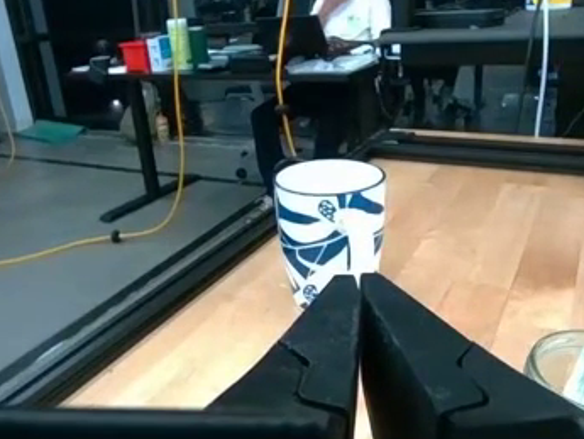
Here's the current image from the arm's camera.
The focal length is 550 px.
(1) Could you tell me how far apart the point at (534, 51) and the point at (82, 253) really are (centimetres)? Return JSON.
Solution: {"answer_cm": 214.8}
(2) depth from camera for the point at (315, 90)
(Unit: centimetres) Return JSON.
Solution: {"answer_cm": 224.3}
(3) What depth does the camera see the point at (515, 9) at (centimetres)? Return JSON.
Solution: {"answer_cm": 110.5}
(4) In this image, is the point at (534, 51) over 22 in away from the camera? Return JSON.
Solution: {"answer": true}
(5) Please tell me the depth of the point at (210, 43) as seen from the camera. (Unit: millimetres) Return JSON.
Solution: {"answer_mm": 2516}
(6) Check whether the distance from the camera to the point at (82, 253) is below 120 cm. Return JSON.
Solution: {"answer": false}
